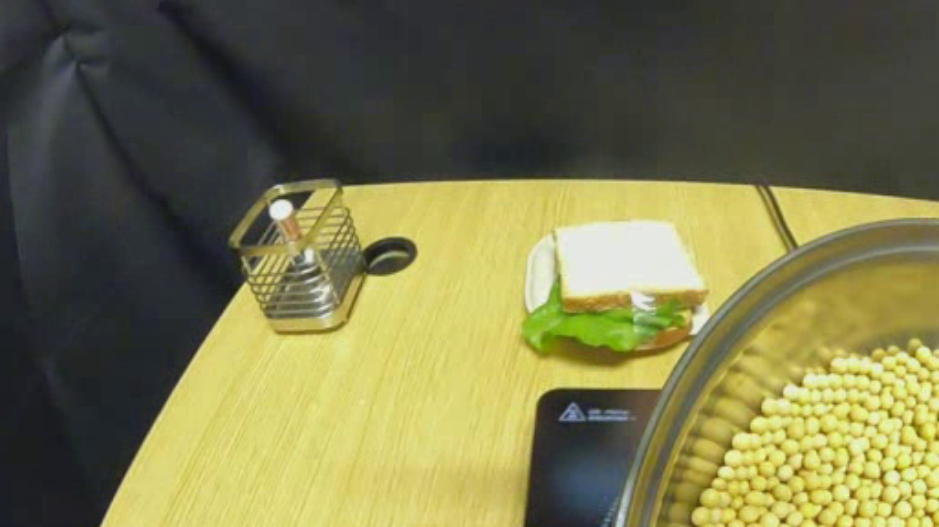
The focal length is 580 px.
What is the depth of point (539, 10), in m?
0.507
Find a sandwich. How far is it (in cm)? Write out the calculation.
Location: (625, 293)
Edge pixels: (551, 285), (703, 285)
Size in the image = 703 - 551 = 152 px
Real size: about 11.8 cm
Depth = focal length * real size / size in the image = 580 * 11.8 / 152 = 45.0 cm
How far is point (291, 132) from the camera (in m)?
0.651
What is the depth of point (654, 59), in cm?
54.3
